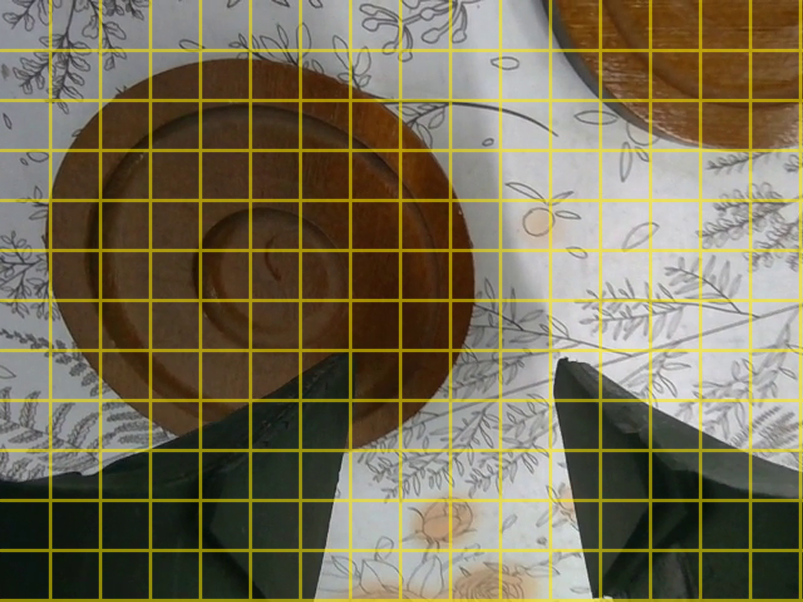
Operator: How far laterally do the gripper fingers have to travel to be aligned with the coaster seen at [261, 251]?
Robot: 5.2 centimeters left
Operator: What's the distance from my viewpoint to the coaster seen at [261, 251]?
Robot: 14.5 centimeters
